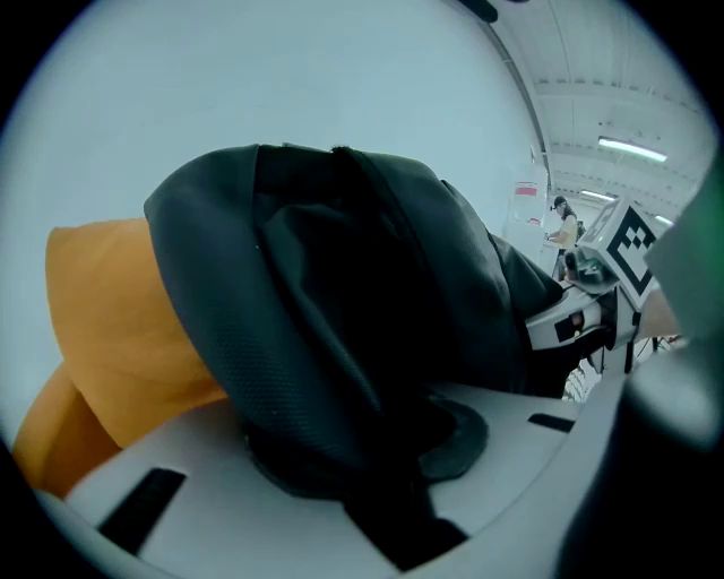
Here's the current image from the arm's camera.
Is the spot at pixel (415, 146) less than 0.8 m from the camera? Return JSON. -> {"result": true}
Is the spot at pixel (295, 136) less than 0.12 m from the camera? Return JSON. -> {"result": false}
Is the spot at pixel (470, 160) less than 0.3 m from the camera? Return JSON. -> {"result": false}
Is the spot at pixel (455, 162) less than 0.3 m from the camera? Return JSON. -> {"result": false}
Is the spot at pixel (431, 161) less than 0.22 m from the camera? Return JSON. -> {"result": false}
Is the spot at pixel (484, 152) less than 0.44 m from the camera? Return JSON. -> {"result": false}
